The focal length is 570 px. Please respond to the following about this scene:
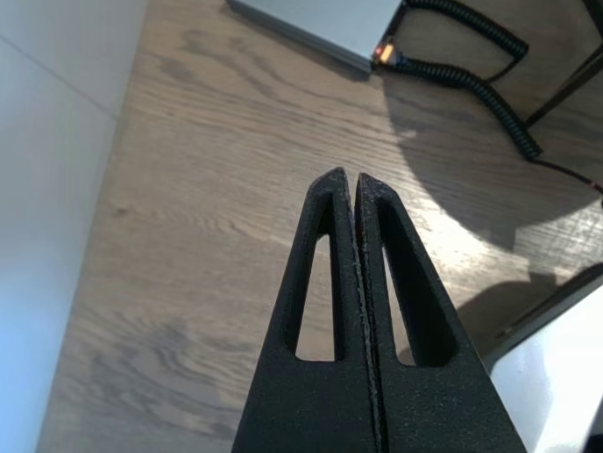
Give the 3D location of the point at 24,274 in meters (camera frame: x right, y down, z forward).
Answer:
(-0.320, 0.055, 0.661)

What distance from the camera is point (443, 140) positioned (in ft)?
2.62

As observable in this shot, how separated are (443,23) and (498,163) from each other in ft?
0.70

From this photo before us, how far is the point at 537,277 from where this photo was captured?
75.8 cm

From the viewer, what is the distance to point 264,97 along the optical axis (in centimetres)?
82.5

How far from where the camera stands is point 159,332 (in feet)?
2.58

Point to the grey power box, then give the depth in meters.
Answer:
(318,0), 0.768 meters

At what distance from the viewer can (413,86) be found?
0.81 metres

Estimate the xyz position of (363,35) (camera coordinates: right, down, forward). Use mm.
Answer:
(83, -256, 754)

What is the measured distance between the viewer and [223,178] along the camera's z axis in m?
0.81

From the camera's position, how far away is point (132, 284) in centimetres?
80.1

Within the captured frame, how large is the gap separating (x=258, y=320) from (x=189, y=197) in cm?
20.0

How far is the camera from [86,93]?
0.71 m

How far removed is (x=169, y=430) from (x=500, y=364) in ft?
1.53

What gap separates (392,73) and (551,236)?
0.32m

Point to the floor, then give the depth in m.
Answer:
[235,147], 0.819 m
